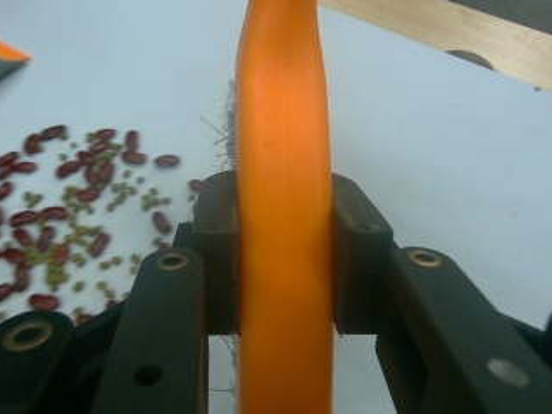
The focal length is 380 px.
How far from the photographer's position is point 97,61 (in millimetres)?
277

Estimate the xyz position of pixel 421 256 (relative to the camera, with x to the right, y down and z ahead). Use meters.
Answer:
(0.029, 0.010, 0.076)

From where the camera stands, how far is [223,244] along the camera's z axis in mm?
75

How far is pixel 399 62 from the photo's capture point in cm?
29.4

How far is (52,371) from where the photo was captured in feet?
0.165

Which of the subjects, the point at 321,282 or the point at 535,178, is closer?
the point at 321,282

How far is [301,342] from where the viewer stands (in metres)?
0.081

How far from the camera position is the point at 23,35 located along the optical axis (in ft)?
0.939

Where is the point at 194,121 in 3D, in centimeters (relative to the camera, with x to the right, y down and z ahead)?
(-5.6, -5.9, 25.3)

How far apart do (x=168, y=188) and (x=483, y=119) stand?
0.220 m

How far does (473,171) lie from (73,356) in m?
0.251

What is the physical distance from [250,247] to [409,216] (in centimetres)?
17.1

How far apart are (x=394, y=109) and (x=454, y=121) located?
0.136 ft

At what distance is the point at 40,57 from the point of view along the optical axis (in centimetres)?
27.5

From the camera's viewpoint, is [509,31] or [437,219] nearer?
[437,219]

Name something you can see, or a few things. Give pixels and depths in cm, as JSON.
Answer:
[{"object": "beans", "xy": [45, 226], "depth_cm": 20.6}, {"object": "orange brush handle", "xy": [283, 214], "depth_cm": 7.3}]

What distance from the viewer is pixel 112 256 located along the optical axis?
7.98 inches

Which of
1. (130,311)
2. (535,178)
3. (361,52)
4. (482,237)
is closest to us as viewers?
(130,311)
